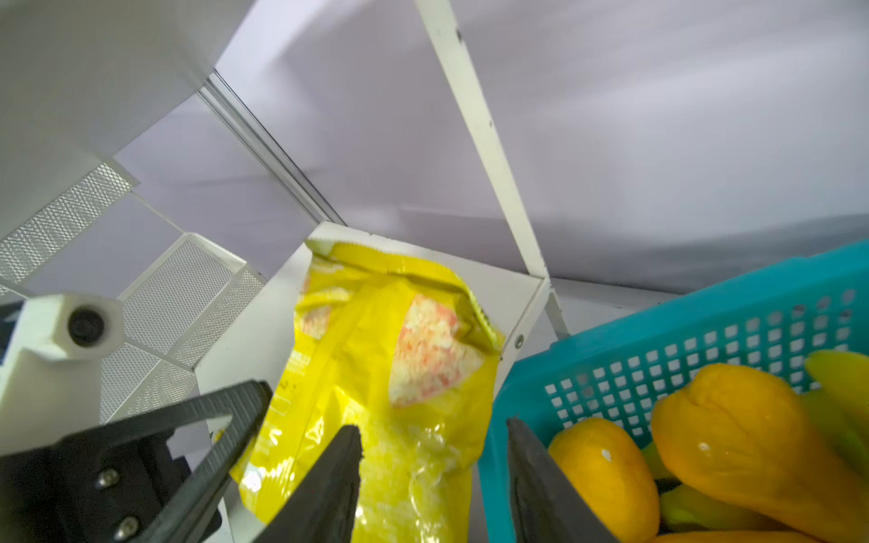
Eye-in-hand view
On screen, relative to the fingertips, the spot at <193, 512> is lower.
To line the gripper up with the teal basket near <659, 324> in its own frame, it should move 134 mm right and 21 mm down.
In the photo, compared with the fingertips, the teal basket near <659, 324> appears higher.
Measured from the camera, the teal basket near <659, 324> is 175 mm away.
